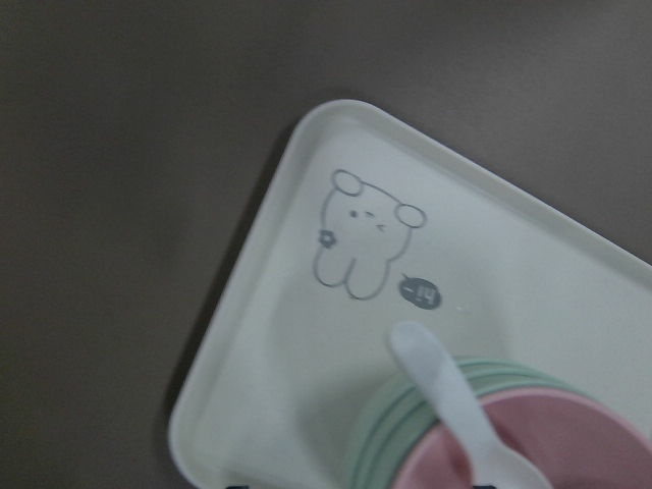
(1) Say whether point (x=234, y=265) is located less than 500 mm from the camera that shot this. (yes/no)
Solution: yes
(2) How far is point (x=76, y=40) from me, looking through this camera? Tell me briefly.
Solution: Close to 227 mm.
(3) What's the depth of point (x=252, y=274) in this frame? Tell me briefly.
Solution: About 250 mm.
